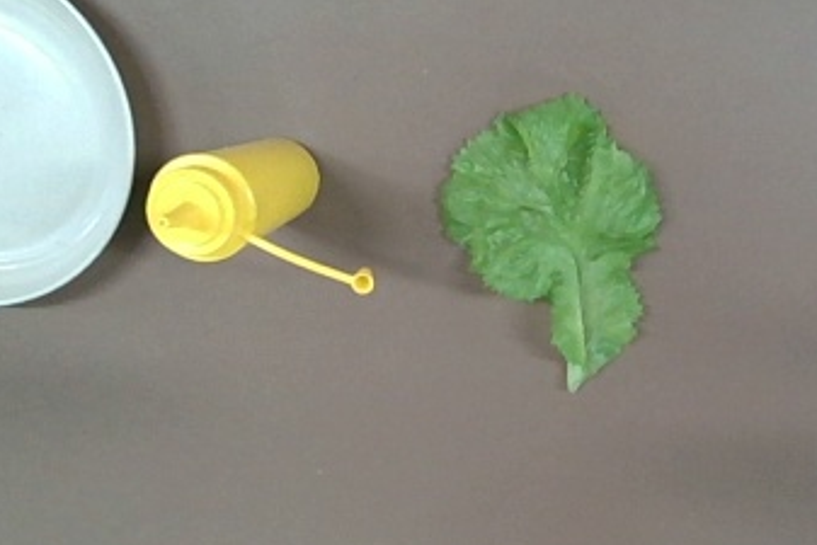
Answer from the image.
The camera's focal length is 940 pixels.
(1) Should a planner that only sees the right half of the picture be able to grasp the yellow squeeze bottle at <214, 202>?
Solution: No.
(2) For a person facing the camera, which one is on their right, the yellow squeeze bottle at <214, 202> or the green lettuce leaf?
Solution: The yellow squeeze bottle.
